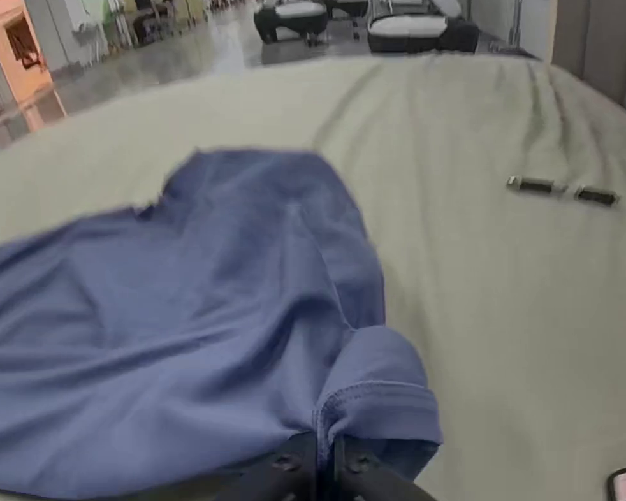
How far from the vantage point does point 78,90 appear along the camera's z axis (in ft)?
13.235

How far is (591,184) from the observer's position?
1.141 feet

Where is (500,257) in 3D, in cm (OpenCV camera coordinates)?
(16.1, 0.3, 28.5)

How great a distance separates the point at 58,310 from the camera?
0.901ft

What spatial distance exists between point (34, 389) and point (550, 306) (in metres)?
0.388

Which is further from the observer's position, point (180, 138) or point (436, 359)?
point (180, 138)

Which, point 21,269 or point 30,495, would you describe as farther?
point 21,269

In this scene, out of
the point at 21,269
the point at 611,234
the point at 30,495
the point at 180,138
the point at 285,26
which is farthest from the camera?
the point at 285,26

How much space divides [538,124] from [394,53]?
193.5 cm

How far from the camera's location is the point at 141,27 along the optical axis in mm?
5439

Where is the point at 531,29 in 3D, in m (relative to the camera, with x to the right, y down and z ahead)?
(1.722, -1.837, 2.240)

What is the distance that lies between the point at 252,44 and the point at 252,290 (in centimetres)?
405.1

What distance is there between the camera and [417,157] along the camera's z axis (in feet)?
1.360

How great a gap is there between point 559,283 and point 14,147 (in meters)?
1.299

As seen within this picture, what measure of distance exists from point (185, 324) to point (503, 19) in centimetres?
367.7

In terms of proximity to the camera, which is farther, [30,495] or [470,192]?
[470,192]

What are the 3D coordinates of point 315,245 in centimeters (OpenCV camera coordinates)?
(0.2, -0.4, 27.8)

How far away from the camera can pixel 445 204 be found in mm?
344

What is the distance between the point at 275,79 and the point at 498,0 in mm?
3219

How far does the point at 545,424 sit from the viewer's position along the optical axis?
18.0 cm

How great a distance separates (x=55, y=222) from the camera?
0.430 m

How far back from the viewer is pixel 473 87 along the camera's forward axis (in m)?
0.599

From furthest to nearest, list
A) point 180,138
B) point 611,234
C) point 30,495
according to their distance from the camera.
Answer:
point 180,138, point 611,234, point 30,495
